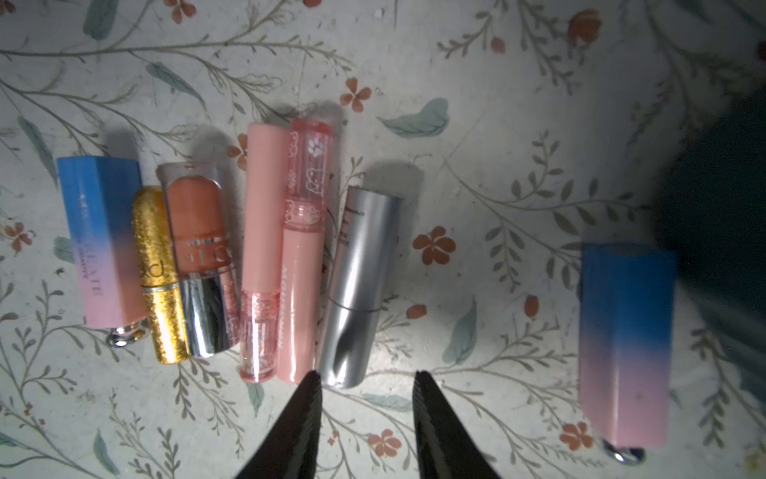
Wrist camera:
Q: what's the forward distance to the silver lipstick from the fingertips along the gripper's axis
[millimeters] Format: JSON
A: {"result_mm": 21}
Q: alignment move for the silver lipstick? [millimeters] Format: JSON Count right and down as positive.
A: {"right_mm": -5, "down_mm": -26}
